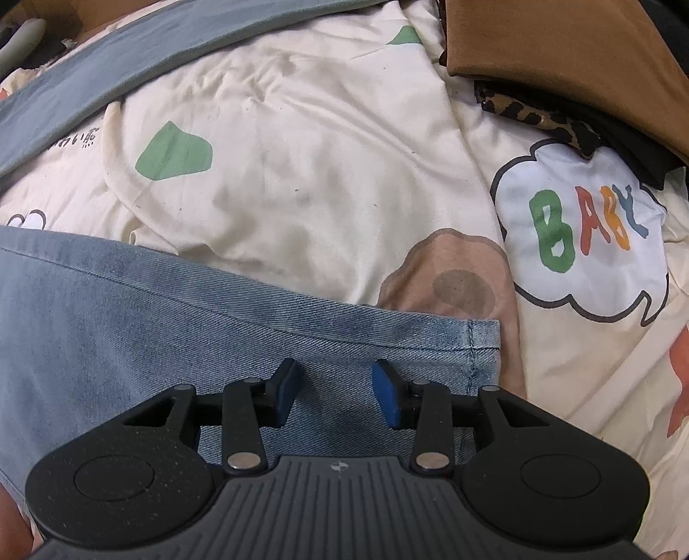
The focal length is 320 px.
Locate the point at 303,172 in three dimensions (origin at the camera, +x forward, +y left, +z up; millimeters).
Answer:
(168, 20, 67)

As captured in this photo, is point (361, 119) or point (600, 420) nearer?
point (600, 420)

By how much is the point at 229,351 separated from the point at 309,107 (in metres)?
0.155

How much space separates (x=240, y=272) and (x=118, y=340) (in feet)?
0.288

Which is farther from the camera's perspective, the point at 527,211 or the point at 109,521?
the point at 527,211

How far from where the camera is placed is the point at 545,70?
4.99 inches

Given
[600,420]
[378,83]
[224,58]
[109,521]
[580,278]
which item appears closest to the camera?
[109,521]

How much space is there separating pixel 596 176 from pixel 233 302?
0.798 ft

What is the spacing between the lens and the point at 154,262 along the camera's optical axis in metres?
0.156

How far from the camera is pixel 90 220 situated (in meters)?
0.174

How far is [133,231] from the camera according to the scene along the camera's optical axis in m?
0.162

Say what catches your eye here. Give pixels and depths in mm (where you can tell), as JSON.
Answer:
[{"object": "printed sheet", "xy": [322, 150], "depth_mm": 171}, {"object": "cream cartoon-print quilt", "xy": [327, 173], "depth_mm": 167}, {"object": "hem", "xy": [477, 357], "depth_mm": 143}, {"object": "folded brown cloth", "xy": [560, 47]}]

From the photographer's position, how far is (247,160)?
174 mm

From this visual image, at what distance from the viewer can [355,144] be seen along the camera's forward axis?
0.557 ft

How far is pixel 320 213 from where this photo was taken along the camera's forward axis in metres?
0.163

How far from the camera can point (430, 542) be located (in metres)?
0.037

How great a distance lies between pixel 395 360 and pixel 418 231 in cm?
6.6

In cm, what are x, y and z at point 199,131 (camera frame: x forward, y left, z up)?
(18.8, 9.8, 11.3)
